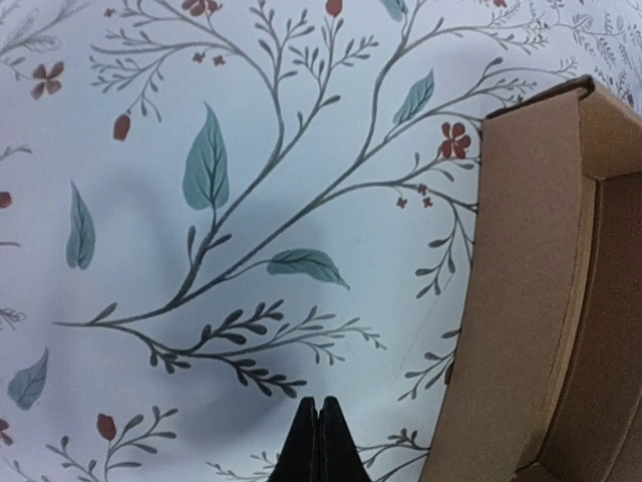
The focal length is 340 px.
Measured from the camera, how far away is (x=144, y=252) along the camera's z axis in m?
0.09

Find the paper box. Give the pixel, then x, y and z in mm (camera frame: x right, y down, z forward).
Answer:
(547,291), at (66, 16, 83)

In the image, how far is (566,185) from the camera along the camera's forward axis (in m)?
0.08

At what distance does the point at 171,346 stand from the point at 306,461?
5.7cm

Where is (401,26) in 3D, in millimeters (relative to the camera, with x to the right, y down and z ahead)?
(32, -79, 111)

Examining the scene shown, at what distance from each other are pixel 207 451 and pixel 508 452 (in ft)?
0.33

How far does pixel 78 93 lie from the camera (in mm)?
84

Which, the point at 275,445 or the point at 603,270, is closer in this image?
the point at 275,445

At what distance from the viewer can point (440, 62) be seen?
11.6 cm

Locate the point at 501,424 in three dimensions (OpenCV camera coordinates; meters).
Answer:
(0.060, 0.061, 0.089)

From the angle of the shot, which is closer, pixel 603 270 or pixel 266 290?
pixel 266 290

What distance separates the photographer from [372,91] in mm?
109

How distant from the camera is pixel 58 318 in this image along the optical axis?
86 millimetres

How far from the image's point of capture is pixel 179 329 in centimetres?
9.7

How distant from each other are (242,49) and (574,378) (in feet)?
0.71

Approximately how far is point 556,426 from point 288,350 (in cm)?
16.5

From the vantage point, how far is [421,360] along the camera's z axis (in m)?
0.12
